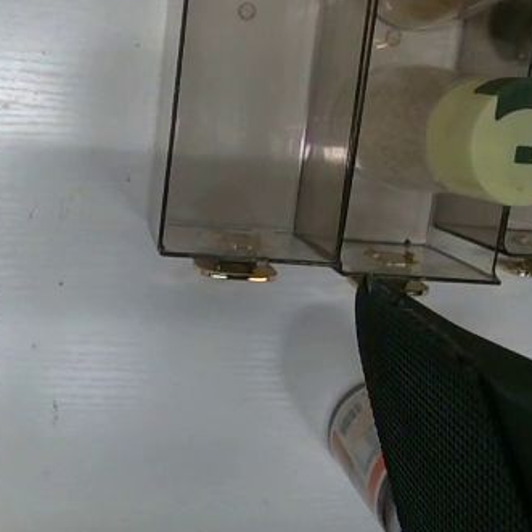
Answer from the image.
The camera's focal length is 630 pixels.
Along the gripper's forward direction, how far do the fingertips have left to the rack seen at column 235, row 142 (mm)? approximately 151 millimeters
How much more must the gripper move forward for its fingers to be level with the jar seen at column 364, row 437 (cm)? approximately 3.4 centimeters
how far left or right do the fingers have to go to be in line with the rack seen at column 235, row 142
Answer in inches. 1.0 inches to the right
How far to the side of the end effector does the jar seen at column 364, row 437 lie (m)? 0.093 meters to the right
